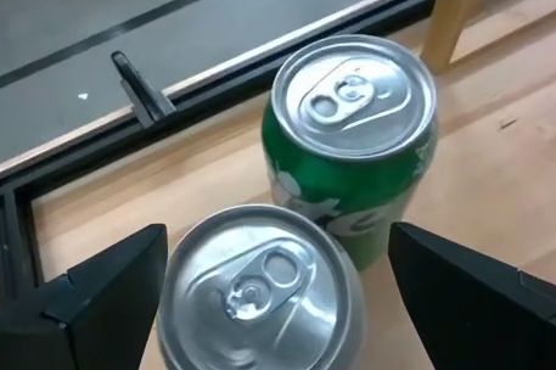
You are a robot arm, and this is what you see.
Say how far the tool tip is from the green can at x=355, y=134. In cm, please. No need to be exact. Tell me briefly.
4 centimetres in a straight line.
Estimate how far from the lens the silver-topped can at x=256, y=298 is. In cm, please. No need to be exact. Tell me briefly.
Roughly 11 centimetres.
gripper cam: up or down to line up with the silver-topped can at x=256, y=298? Tell me briefly.
Down, in the image.
